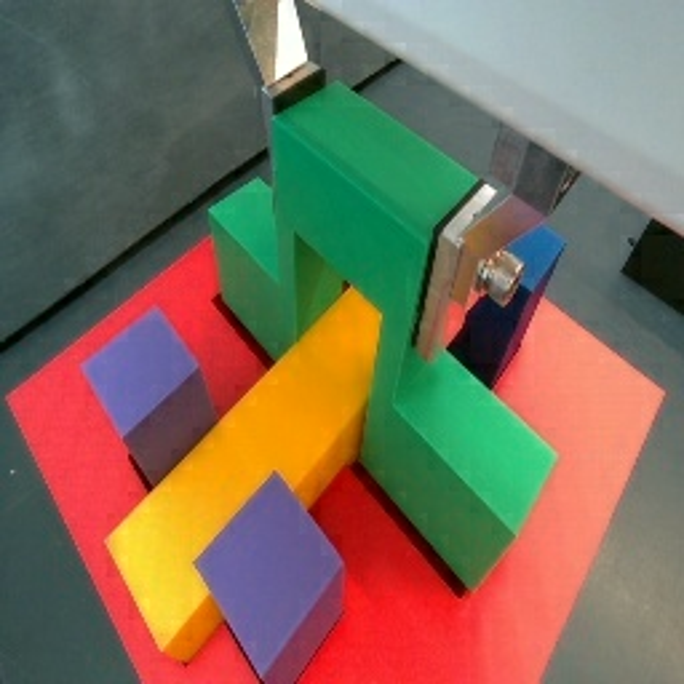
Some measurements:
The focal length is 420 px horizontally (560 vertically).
> Find the distance between the surface at <60, 249> and the camera. Measure in mm. Digits only.
292
> Measured from the camera, is the surface at <166, 434> farther than the surface at <126, 212>? Write 1 for yes and 0 for no.
0
> Determine whether the surface at <311, 423> is located at a distance greater than 250 mm from the camera. Write 1 for yes and 0 for no.
0
> So is the surface at <329, 319> further from the camera than 300 mm, would you say? Write 1 for yes and 0 for no.
0
> Taking depth into account, what's the distance between the surface at <89, 145> and the surface at <126, 212> (mm)? Digits only.
41
> Is distance camera to the surface at <54, 386> smaller than 400 mm? Write 1 for yes and 0 for no.
1
> So how far away from us is the surface at <89, 145> in this picture (mm)? Digits only.
299
